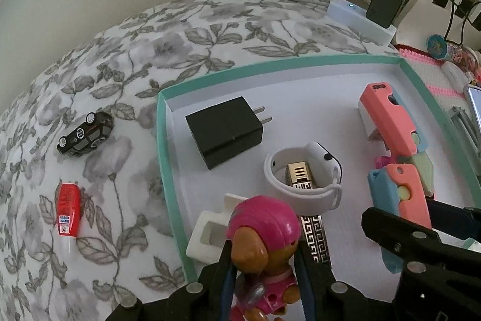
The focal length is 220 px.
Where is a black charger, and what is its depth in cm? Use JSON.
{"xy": [226, 131], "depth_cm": 15.7}
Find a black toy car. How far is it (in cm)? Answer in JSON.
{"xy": [85, 133], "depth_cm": 16.1}
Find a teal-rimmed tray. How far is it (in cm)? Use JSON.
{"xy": [165, 145], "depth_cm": 16.3}
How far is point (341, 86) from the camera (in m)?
0.21
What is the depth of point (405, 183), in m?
0.12
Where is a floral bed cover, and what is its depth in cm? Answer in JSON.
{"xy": [87, 267], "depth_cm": 14.9}
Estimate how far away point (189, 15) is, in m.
0.26
